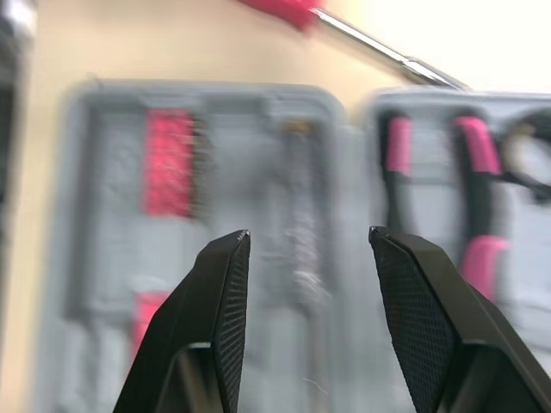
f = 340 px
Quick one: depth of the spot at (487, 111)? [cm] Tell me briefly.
The distance between the lens and the spot at (487, 111) is 15.4 centimeters.
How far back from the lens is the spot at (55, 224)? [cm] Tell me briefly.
The spot at (55, 224) appears at a camera distance of 13.6 centimeters.
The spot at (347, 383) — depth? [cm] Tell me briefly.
The spot at (347, 383) appears at a camera distance of 12.5 centimeters.
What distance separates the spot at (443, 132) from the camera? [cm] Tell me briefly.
From the lens, the spot at (443, 132) is about 15.7 centimeters away.
